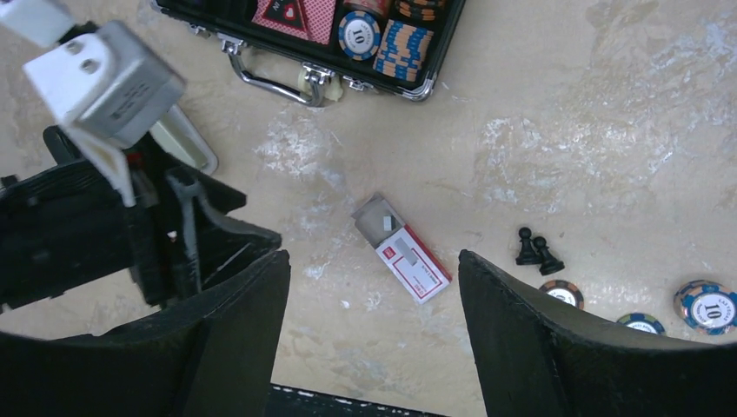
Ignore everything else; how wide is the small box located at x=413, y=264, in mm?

I'd put it at 40 mm.

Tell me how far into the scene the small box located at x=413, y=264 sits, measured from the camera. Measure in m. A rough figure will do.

Estimated at 0.35 m.

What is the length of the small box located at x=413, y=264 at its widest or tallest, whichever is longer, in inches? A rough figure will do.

Probably 4 in.

